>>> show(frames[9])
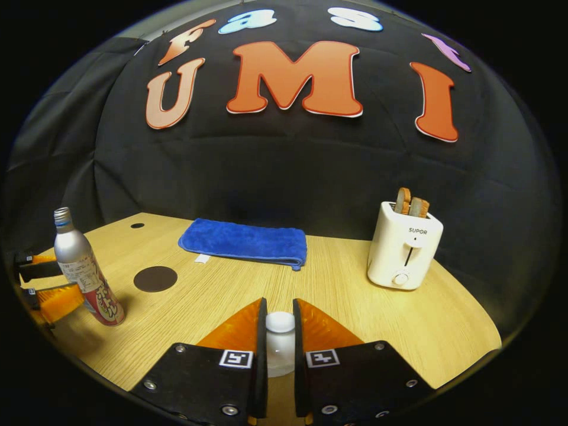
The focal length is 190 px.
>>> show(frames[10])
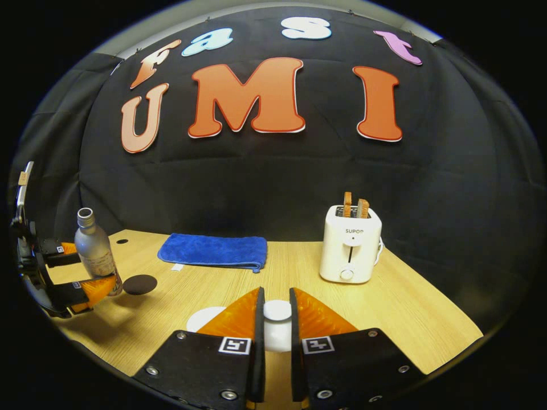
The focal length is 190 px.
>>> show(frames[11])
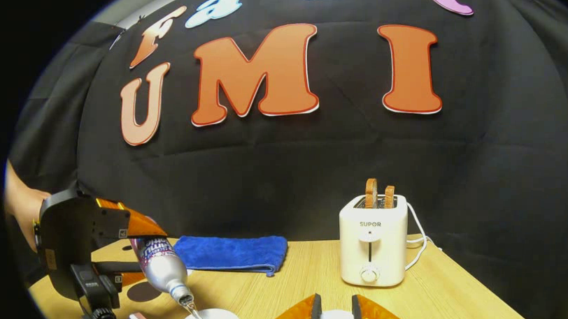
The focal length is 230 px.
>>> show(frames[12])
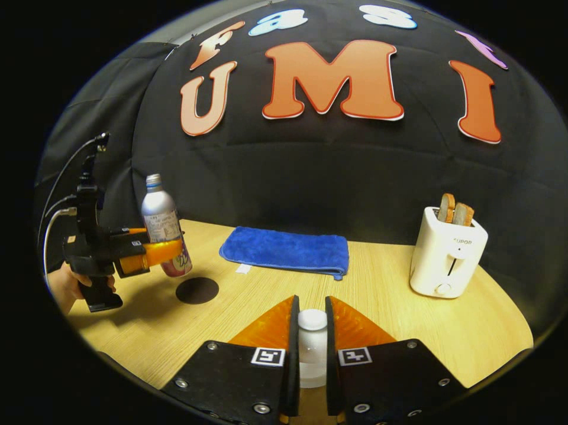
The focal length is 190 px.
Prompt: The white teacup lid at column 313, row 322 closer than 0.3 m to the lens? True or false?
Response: true

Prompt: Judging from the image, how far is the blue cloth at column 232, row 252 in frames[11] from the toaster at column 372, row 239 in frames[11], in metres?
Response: The distance of the blue cloth at column 232, row 252 in frames[11] from the toaster at column 372, row 239 in frames[11] is about 0.373 m.

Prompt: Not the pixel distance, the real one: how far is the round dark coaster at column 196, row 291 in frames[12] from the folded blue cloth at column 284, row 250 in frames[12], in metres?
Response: The vector from the round dark coaster at column 196, row 291 in frames[12] to the folded blue cloth at column 284, row 250 in frames[12] has a length of 0.237 m.

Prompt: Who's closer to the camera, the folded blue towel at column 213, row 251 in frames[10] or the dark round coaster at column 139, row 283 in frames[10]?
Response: Comparing the folded blue towel at column 213, row 251 in frames[10] and the dark round coaster at column 139, row 283 in frames[10], the smaller distance from the camera belongs to the dark round coaster.

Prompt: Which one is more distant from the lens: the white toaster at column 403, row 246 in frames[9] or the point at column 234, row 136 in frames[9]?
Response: Of the pair the white toaster at column 403, row 246 in frames[9] and the point at column 234, row 136 in frames[9], the one farther out is the point at column 234, row 136 in frames[9].

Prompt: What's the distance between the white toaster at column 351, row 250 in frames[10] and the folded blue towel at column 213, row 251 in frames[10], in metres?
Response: The 3D distance between the white toaster at column 351, row 250 in frames[10] and the folded blue towel at column 213, row 251 in frames[10] comes to 0.363 m.

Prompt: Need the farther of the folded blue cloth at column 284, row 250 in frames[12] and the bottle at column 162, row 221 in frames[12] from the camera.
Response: Between the folded blue cloth at column 284, row 250 in frames[12] and the bottle at column 162, row 221 in frames[12], the object deeper in the scene is the folded blue cloth.

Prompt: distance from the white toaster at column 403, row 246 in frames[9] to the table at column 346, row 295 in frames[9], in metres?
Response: The vector from the white toaster at column 403, row 246 in frames[9] to the table at column 346, row 295 in frames[9] has a length of 0.142 m.

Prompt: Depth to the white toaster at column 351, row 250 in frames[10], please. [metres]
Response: By my estimate, the white toaster at column 351, row 250 in frames[10] is 0.322 m from the camera.

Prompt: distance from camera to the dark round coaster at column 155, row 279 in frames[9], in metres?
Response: The z-distance from the camera to the dark round coaster at column 155, row 279 in frames[9] is 0.281 m.

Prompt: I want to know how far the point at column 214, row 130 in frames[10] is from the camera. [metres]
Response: The distance from the camera to the point at column 214, row 130 in frames[10] comes out to 0.504 m.

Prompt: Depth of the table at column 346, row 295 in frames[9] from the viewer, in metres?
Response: In camera coordinates, the table at column 346, row 295 in frames[9] has a depth of 0.293 m.

